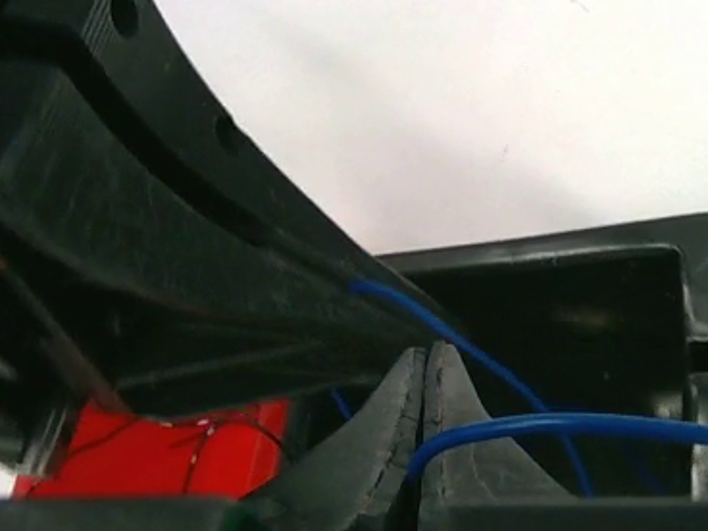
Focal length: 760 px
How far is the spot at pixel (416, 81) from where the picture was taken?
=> That's 35.0cm.
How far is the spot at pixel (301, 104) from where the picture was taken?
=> That's 39.3cm.
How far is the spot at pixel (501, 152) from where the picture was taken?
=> That's 30.6cm.
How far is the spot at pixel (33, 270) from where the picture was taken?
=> That's 12.7cm.
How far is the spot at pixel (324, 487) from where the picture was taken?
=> That's 8.1cm.
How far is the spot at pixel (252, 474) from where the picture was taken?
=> That's 22.1cm.
